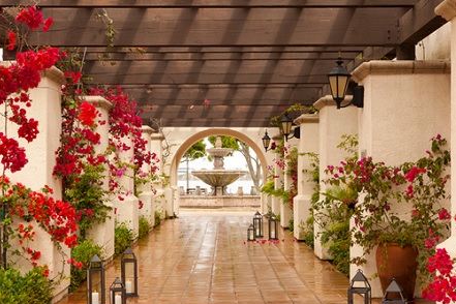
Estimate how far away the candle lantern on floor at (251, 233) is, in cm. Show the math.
Opposite edges: (250, 223), (251, 241)
Real size ≈ 36.6 cm
Size in pixels = √((251 - 250)² + (241 - 223)²) = 18 px
Focal length ≈ 780 px
Distance = focal length · real size / size in pixels = 780 · 36.6 / 18 = 1586.0 cm
